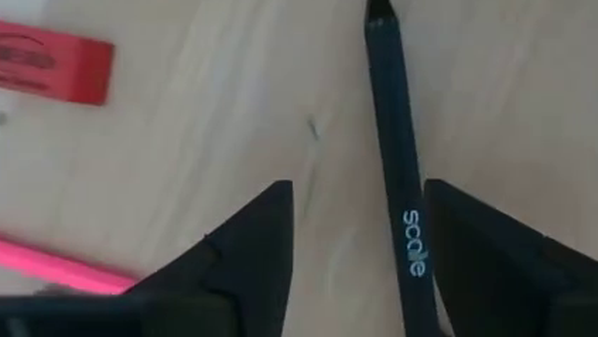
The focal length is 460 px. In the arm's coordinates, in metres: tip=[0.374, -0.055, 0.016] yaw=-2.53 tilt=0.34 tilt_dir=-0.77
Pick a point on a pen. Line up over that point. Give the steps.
Pen: pixel (399, 167)
Where the gripper would land: (359, 186)
Gap right in the image ≈ 0.011 m
Gap up in the image ≈ 0.006 m
Image right, in the arm's axes = (cos(yaw), sin(yaw)) = (cos(-2.53), sin(-2.53)) = (-0.819, -0.574)
Image up, in the arm's axes = (-sin(yaw), cos(yaw)) = (0.574, -0.819)
Move = gap right × image right + gap up × image up = 0.011 × (-0.819, -0.574) + 0.006 × (0.574, -0.819) = (-0.006, -0.011) m
Target = tip + move = (0.374, -0.055) + (-0.006, -0.011) = (0.368, -0.066) m
Distance to move = √((-0.006)² + (-0.011)²) = 0.013 m
Lined up to begin with (within 0.02 m)? 0.013 < 0.02, so yes
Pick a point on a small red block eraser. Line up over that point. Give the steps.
Small red block eraser: pixel (30, 58)
Where the gripper would land: (359, 186)
Gap right in the image ≈ -0.100 m
Gap up in the image ≈ 0.038 m
Image right, in the arm's axes = (cos(yaw), sin(yaw)) = (cos(-2.53), sin(-2.53)) = (-0.819, -0.574)
Image up, in the arm's axes = (-sin(yaw), cos(yaw)) = (0.574, -0.819)
Move = gap right × image right + gap up × image up = -0.100 × (-0.819, -0.574) + 0.038 × (0.574, -0.819) = (0.104, 0.026) m
Target = tip + move = (0.374, -0.055) + (0.104, 0.026) = (0.478, -0.029) m
Distance to move = √(0.104² + 0.026²) = 0.107 m
Lined up to begin with (within 0.02 m)? 0.107 ≥ 0.02, so no
